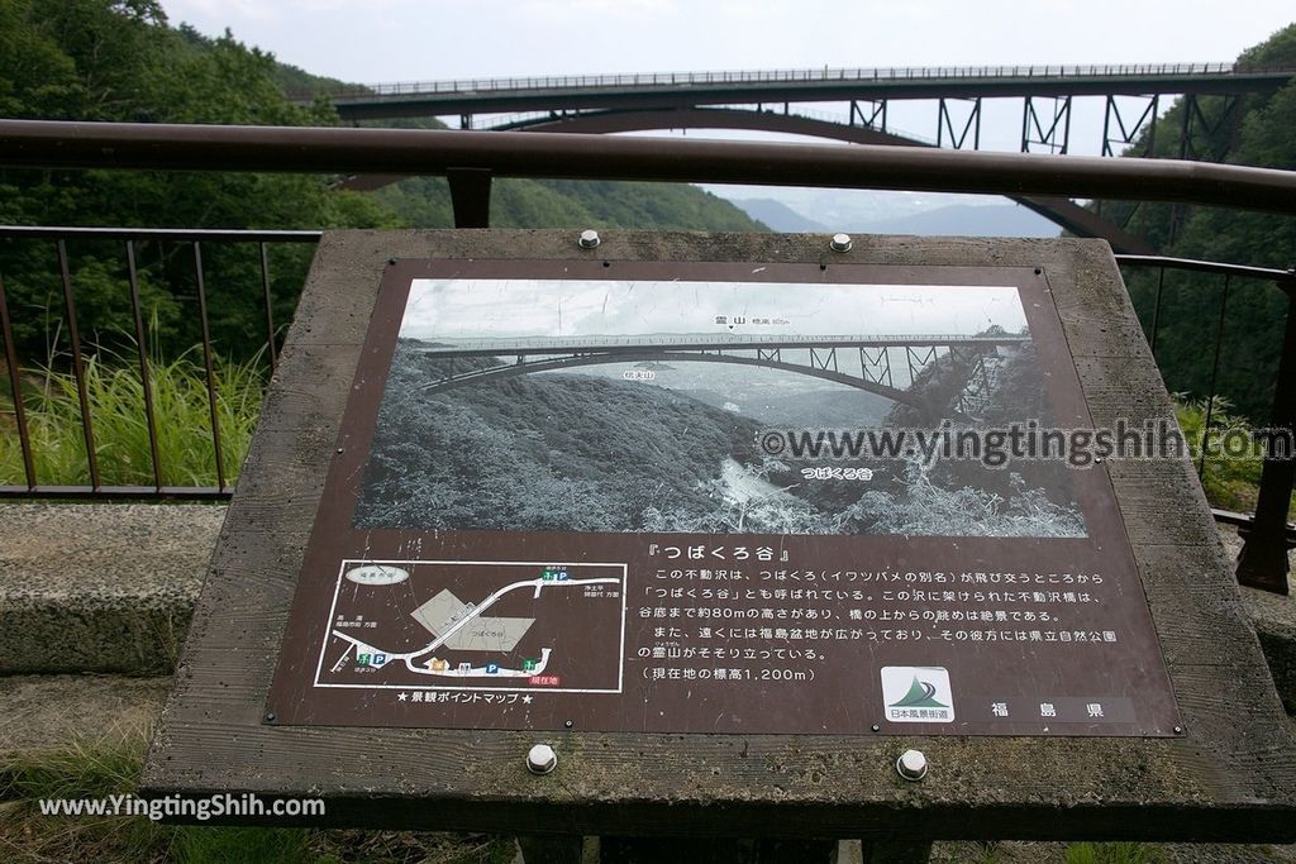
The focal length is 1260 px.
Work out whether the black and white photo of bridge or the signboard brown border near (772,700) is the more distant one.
the black and white photo of bridge
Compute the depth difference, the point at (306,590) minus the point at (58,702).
-0.47 m
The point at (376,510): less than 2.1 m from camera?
yep
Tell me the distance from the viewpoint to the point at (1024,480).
1.36 m
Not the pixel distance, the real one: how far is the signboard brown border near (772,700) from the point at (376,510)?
0.46 m
